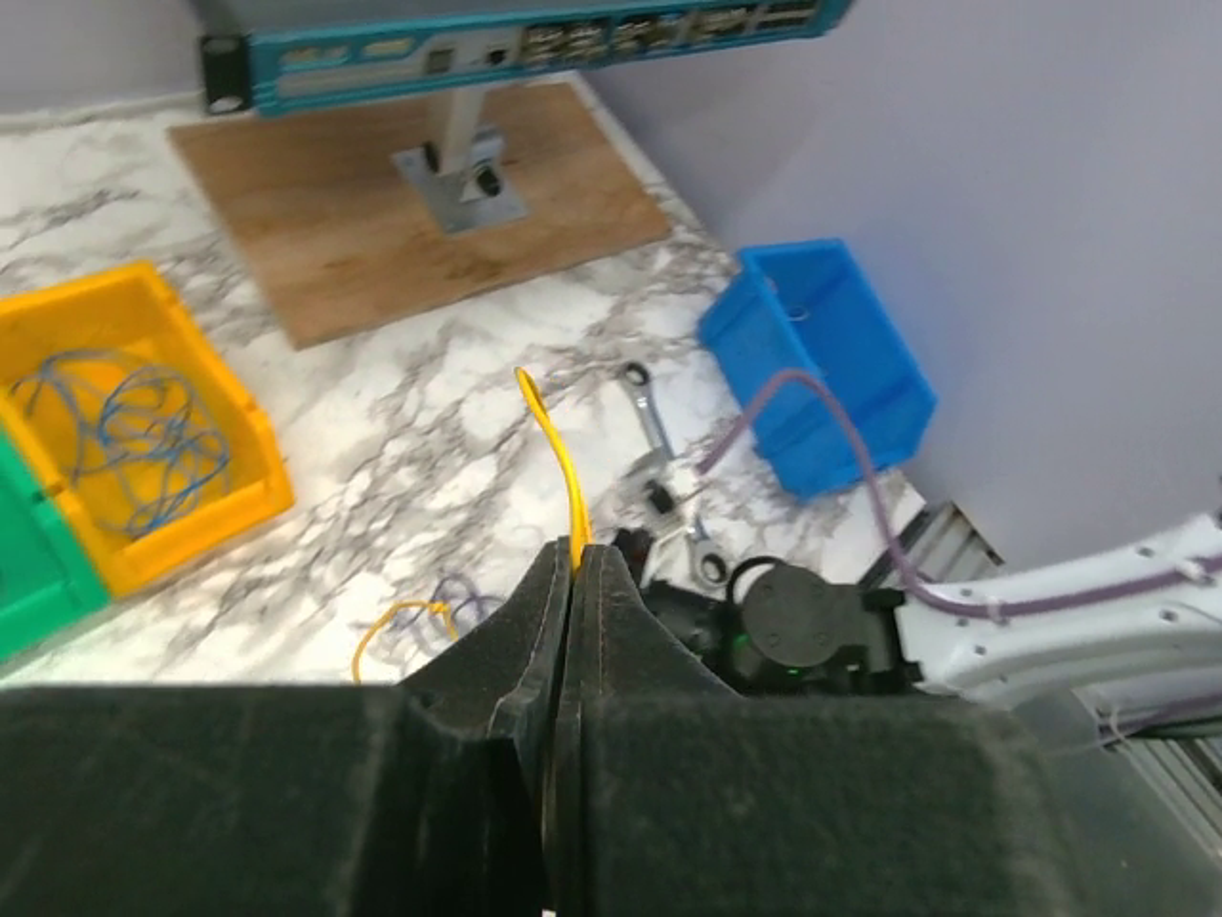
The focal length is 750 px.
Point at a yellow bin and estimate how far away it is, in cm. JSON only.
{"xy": [125, 310], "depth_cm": 48.9}
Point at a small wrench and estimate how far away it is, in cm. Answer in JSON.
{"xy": [711, 572], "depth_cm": 66.6}
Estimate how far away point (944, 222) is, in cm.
72.2
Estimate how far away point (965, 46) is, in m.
0.64
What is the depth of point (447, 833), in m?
0.05
